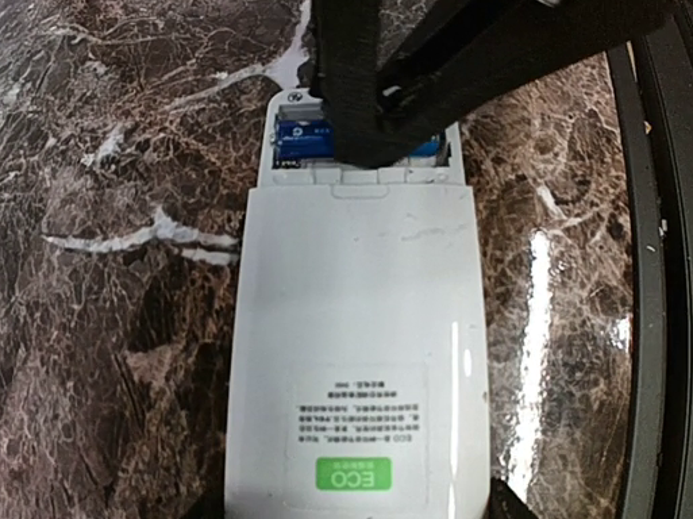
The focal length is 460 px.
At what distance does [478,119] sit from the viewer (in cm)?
13.2

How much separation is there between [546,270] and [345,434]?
0.067m

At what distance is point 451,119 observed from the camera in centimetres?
9.8

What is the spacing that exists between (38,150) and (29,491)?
0.121 metres

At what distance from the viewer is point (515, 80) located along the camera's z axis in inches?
3.28

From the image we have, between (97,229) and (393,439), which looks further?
(97,229)

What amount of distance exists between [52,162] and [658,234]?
20.3 cm

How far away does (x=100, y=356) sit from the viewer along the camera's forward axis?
4.57 inches

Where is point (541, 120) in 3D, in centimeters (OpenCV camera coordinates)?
(6.0, -4.3, 13.0)

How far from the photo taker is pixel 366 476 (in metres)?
0.084

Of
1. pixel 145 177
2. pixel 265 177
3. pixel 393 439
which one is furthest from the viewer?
pixel 145 177

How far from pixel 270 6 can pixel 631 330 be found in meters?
0.166

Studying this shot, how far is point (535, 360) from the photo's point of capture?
106 mm

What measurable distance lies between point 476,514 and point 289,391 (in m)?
0.045

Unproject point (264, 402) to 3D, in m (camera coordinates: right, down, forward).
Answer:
(-0.017, 0.029, 0.091)

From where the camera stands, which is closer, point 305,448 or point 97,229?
point 305,448

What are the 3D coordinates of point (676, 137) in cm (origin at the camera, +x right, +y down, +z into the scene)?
(11.1, -4.1, 12.5)

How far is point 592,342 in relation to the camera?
0.106 metres

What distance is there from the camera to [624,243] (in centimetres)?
11.4

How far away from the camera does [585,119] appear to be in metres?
0.129

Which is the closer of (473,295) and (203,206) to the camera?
(473,295)

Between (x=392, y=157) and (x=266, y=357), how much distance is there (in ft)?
0.180

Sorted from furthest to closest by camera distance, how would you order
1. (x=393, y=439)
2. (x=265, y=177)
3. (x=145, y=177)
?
(x=145, y=177)
(x=265, y=177)
(x=393, y=439)
